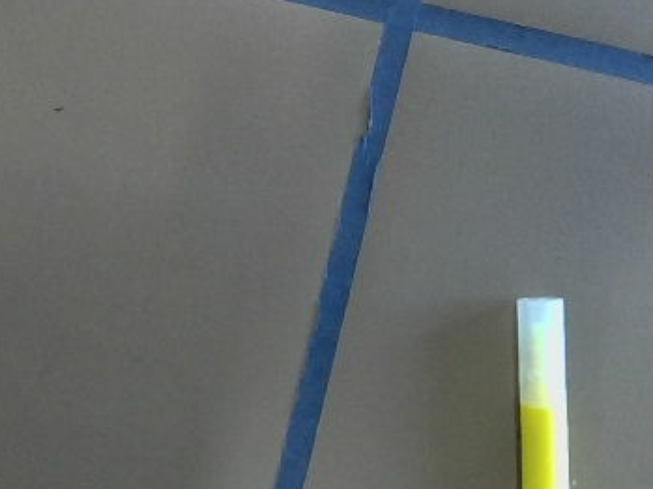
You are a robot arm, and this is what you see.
The camera depth at the spot at column 625, row 242 is 0.30 m.
The spot at column 115, row 124 sits 0.30 m from the camera.
Measured point to point, the spot at column 64, row 383 and the spot at column 193, row 72 are 0.12 m apart.
The distance separating the spot at column 66, row 173 and the spot at column 423, row 188 is roughly 0.13 m.
Seen from the camera, the spot at column 193, row 72 lies at a depth of 0.30 m.
The direct distance between the spot at column 625, row 242 and the spot at column 436, row 373 works out to 0.08 m.
The estimated depth of the spot at column 436, row 373 from the camera is 0.30 m.
Seen from the camera, the spot at column 64, row 383 lies at a depth of 0.30 m.
